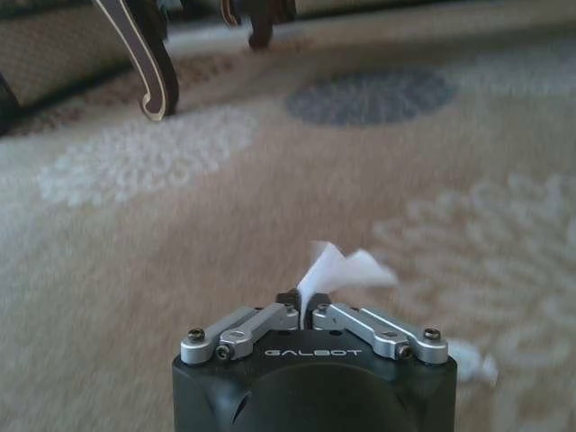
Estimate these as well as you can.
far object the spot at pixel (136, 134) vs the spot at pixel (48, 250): The spot at pixel (136, 134)
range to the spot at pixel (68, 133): 890 mm
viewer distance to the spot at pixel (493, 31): 1032 mm
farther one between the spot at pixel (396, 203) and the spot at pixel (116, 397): The spot at pixel (396, 203)
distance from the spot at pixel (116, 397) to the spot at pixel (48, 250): 285 mm
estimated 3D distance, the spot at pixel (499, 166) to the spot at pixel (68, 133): 948 mm
